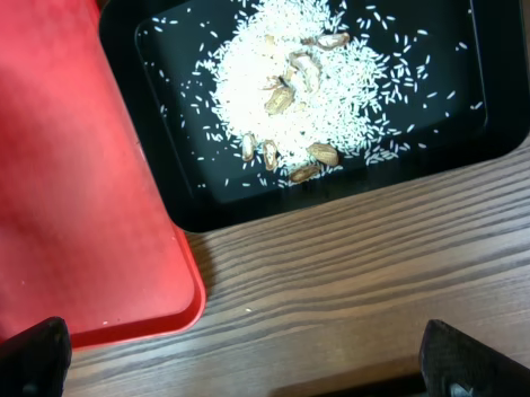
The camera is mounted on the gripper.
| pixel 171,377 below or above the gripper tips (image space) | below |
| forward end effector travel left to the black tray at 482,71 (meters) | 0.21 |
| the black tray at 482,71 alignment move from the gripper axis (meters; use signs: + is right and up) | [+0.17, +0.05] |
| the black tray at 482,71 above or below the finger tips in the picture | above |
